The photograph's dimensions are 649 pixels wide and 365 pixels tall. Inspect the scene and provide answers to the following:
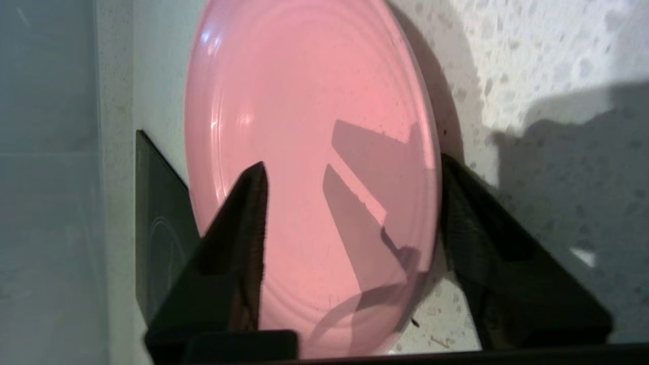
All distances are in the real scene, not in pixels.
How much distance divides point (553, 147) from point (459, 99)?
0.04 meters

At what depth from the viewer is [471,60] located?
119mm

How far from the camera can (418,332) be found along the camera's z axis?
150 millimetres

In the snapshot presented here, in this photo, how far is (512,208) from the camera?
0.11 metres

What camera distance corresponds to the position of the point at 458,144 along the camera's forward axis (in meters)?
0.13

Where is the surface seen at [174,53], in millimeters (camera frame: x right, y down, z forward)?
(-156, -139, 346)

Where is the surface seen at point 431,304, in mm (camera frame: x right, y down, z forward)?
(45, 50, 141)

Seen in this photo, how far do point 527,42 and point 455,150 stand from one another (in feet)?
0.14

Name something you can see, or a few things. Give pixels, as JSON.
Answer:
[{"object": "wide matte pink plate", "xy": [309, 167]}]

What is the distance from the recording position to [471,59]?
119mm

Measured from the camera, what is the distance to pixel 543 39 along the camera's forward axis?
101mm

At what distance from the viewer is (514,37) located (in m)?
0.11

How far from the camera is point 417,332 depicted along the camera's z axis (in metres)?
0.15
